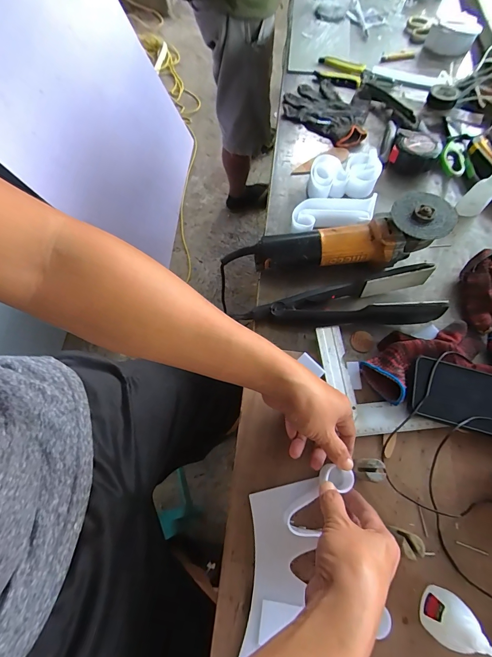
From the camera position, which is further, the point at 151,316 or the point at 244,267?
the point at 244,267

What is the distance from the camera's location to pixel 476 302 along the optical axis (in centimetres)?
50.6

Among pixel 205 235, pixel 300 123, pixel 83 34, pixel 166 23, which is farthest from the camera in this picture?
pixel 166 23

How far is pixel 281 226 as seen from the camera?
0.588 meters

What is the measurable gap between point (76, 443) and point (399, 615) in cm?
40.2

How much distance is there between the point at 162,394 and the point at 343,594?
0.323 metres

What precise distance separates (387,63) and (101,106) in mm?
899

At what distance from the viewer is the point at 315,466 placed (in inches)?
15.42

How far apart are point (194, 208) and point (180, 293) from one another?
1350mm

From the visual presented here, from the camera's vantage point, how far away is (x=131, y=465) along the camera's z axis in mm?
410

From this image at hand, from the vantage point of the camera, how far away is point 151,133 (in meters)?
1.317

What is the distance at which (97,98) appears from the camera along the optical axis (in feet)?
3.617

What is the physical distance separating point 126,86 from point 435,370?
136.9 cm

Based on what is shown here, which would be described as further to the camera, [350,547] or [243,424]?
[243,424]

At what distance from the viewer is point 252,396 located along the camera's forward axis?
44.9 centimetres

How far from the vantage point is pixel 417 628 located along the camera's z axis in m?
0.356

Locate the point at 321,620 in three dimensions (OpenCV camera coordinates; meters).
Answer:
(0.054, 0.208, 0.236)

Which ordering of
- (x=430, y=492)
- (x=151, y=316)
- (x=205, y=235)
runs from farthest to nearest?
(x=205, y=235) → (x=430, y=492) → (x=151, y=316)

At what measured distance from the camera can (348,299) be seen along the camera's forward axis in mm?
533

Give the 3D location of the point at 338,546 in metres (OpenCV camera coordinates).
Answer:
(0.078, 0.184, 0.280)

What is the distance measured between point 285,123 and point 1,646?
2.811 feet

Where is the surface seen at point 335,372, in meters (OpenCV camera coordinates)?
(0.123, 0.060, 0.452)

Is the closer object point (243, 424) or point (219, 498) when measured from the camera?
point (243, 424)
